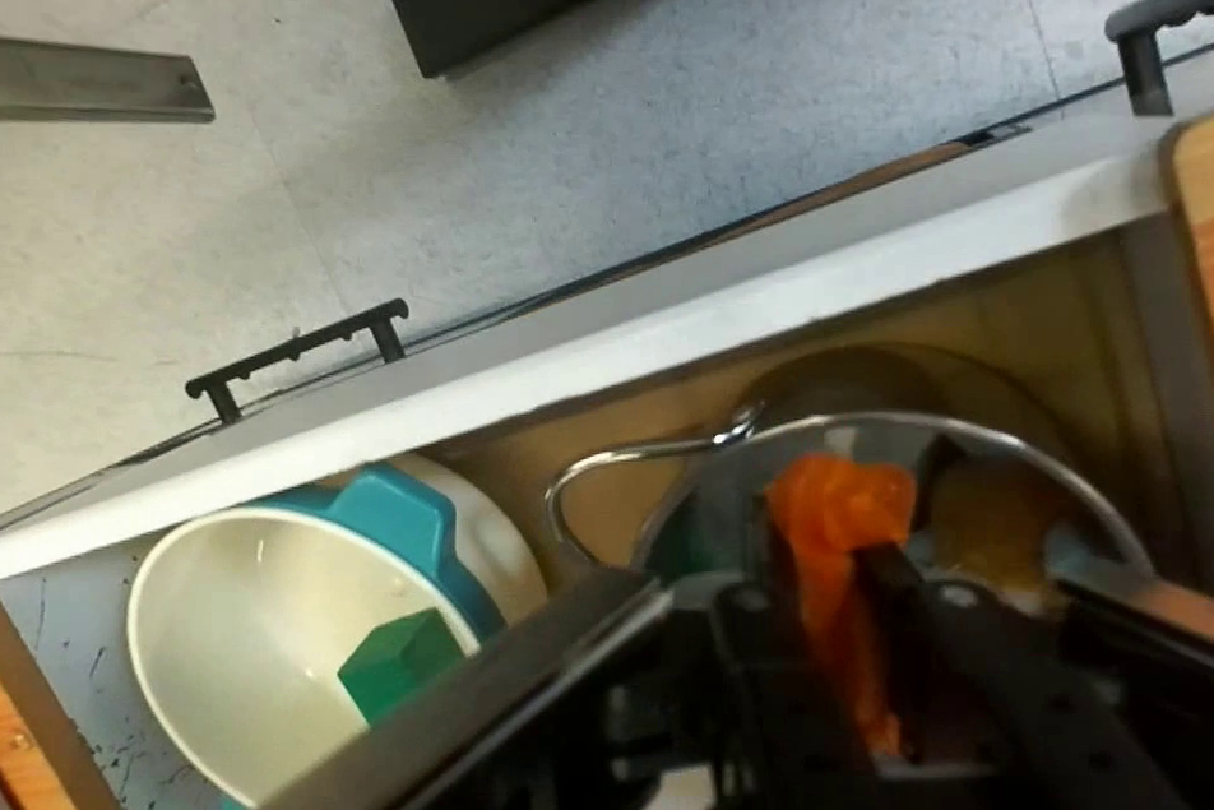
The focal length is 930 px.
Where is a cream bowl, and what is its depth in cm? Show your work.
Location: (227, 639)
Edges: (153, 713), (472, 486)
Size in pixels = sqrt((472 - 153)**2 + (713 - 486)**2) = 392 px
True size ~ 12.9 cm
Distance from the camera = focal length * true size / size in pixels = 930 * 12.9 / 392 = 30.6 cm
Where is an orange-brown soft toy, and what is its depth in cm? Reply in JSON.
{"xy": [842, 504], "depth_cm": 15.2}
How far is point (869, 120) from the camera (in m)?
0.696
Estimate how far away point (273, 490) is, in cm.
24.7
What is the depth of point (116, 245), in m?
0.912
